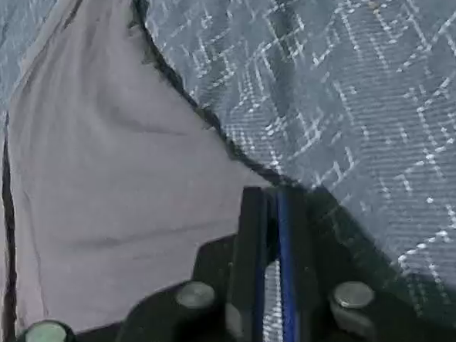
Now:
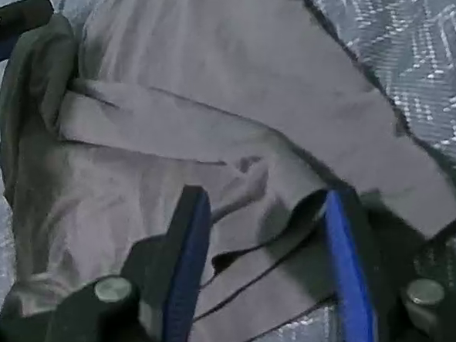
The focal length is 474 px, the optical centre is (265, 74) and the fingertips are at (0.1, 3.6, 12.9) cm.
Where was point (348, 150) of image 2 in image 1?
[196, 188]
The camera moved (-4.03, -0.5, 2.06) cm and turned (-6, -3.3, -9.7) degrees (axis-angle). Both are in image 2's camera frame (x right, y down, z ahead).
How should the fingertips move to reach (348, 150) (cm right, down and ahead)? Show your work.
Same point in image 1: (196, 188)
Lens distortion: small
With the camera's turn undone = (196, 188) rotated by (6, 3.3, 9.7) degrees = (211, 126)
Shift in x = 211 - 348 = -137 px
Pixels from centre = 211 - 265 = -54 px
Depth = (focal length × move right - pixels from centre × move ahead) / shift = (474 × (-4.03) - (-54) × 2.06) / (-137) = (-1910.22 - (-111.24)) / (-137) = -1798.98 / (-137) = 13.1 cm
Right of the camera = (x - centre x) × depth / focal length = (348 - 265) × 13.1 / 474 = 2.3 cm
Down from the camera = (y - centre y) × depth / focal length = (150 - 74) × 13.1 / 474 = 2.1 cm
From the fingertips = (right, down, depth) - fingertips = (2.3, 2.1, 13.1) - (0.1, 3.6, 12.9) = (2.2, -1.5, 0.2) cm
Would closing now pinch that exact spot? maybe
